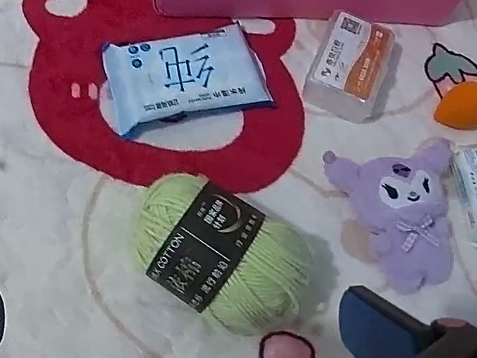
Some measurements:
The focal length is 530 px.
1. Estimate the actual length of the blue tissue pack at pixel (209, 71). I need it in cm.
12.2 cm
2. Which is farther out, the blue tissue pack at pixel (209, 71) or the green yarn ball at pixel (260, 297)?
the blue tissue pack
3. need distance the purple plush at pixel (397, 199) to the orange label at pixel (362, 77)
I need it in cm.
10.6 cm
